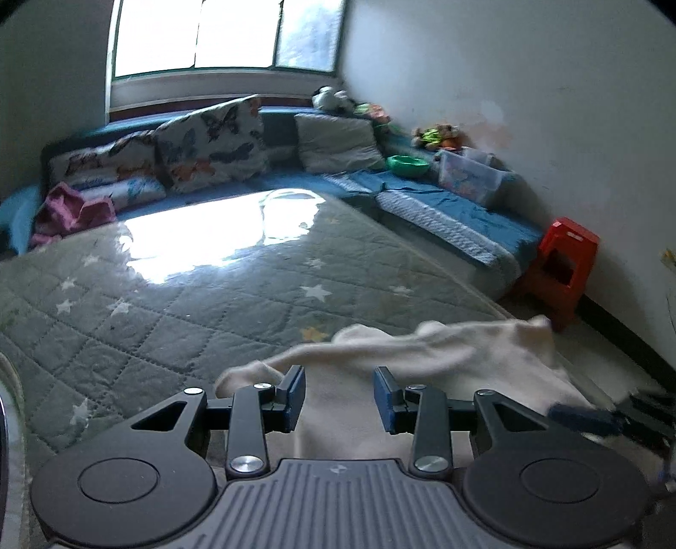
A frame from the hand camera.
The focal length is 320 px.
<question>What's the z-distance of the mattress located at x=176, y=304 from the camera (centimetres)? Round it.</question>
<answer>It's 27cm away.</answer>
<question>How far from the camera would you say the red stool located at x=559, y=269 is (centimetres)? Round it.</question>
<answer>The depth is 138cm.</answer>
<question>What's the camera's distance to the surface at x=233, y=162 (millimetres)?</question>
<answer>About 1588mm from the camera.</answer>
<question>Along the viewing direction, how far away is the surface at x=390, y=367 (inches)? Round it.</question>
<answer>Maybe 8in.</answer>
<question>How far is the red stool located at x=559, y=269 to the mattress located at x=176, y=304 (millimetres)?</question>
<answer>Roughly 1725mm.</answer>
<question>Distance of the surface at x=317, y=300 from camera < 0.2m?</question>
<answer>nope</answer>
